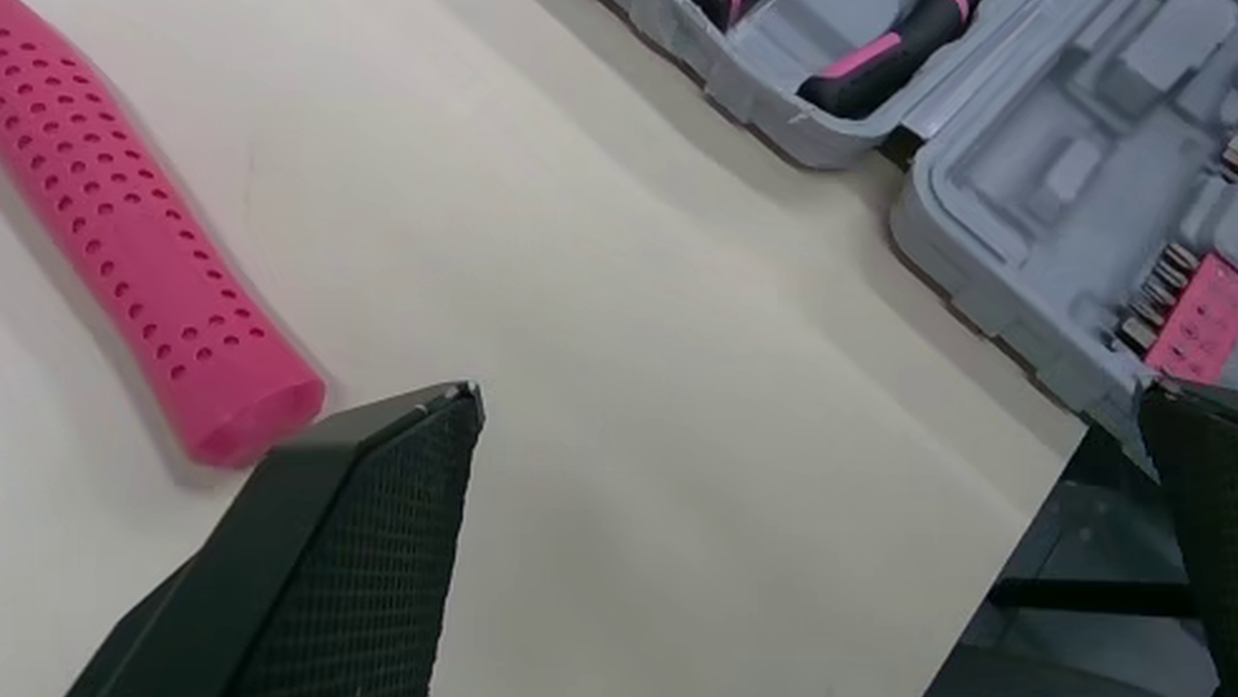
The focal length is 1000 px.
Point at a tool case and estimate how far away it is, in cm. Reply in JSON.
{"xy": [1075, 122], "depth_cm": 26.4}
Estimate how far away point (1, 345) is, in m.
0.165
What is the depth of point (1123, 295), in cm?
24.3
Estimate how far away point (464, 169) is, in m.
0.211
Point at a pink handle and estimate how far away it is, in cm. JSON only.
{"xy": [237, 388], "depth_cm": 15.9}
